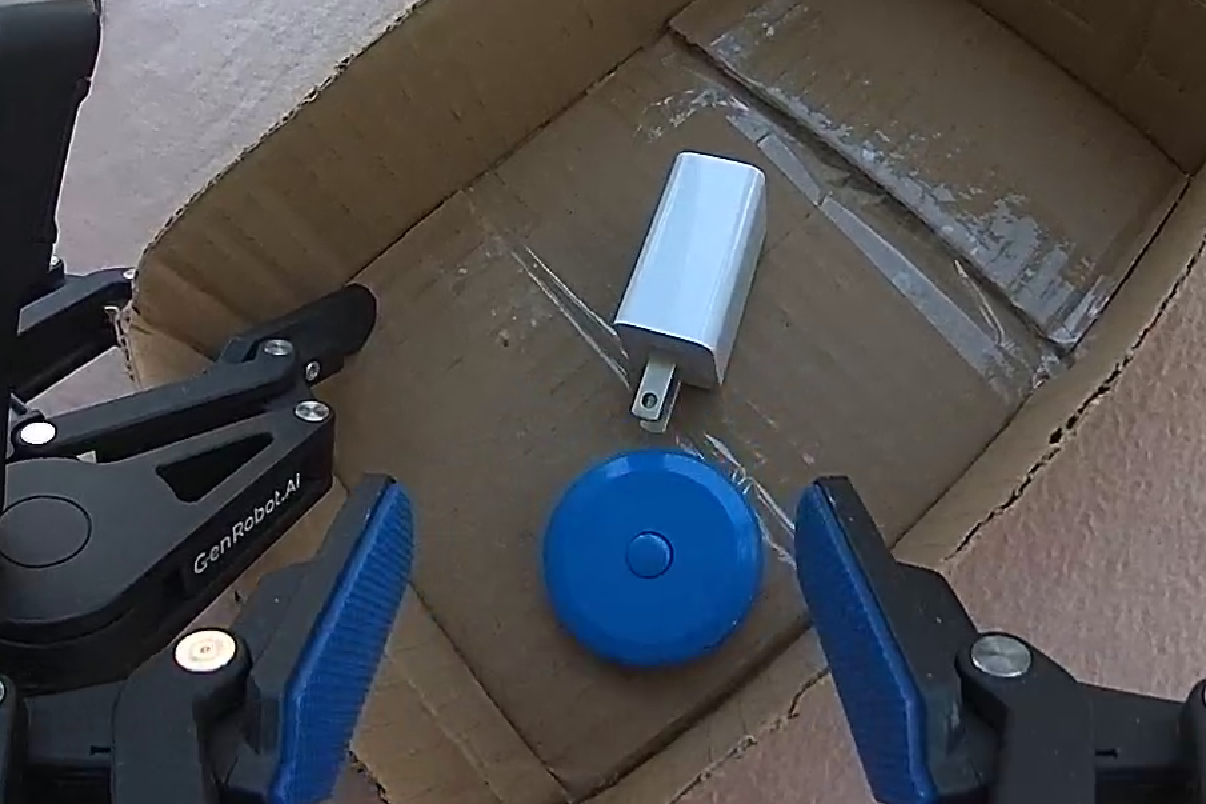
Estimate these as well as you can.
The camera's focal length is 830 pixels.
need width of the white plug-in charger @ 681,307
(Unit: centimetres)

2.6 cm

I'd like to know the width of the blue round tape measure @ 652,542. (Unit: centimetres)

5.0 cm

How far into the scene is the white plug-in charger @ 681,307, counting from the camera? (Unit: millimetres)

182 mm

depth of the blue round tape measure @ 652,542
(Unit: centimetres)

17.8 cm

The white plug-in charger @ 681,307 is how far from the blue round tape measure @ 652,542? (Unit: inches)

2.1 in

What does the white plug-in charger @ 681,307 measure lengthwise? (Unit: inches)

2.6 in

